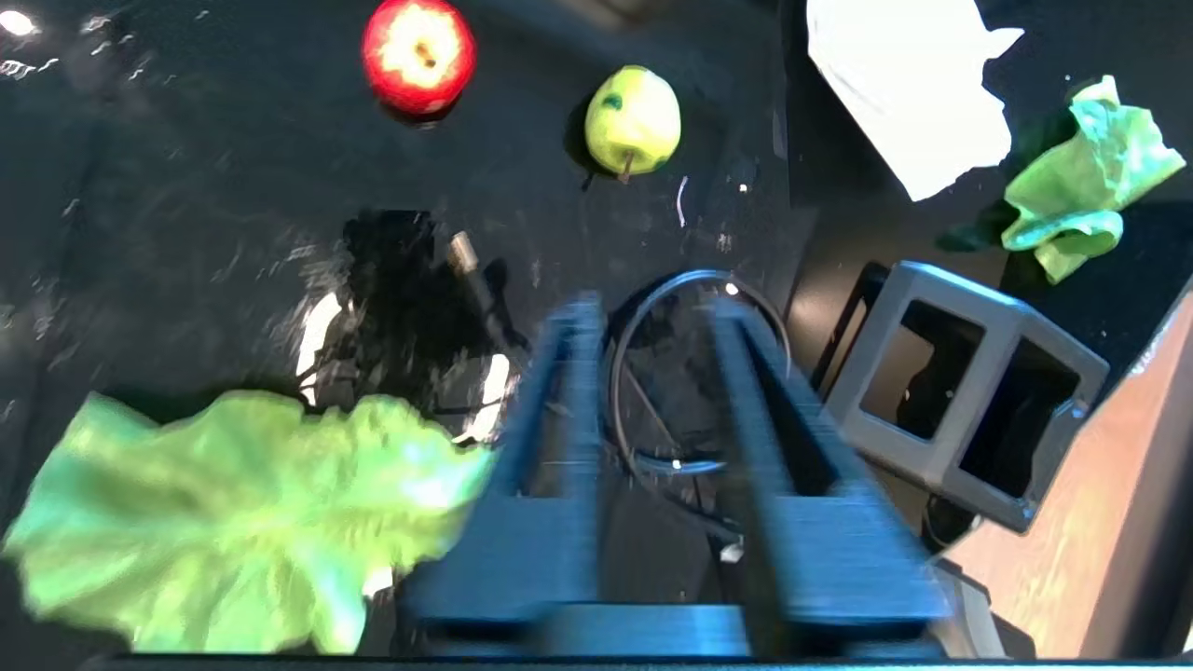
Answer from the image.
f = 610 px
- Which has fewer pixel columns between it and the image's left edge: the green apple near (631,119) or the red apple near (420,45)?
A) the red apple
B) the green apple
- A
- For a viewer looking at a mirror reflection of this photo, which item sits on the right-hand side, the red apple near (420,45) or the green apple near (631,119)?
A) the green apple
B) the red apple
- B
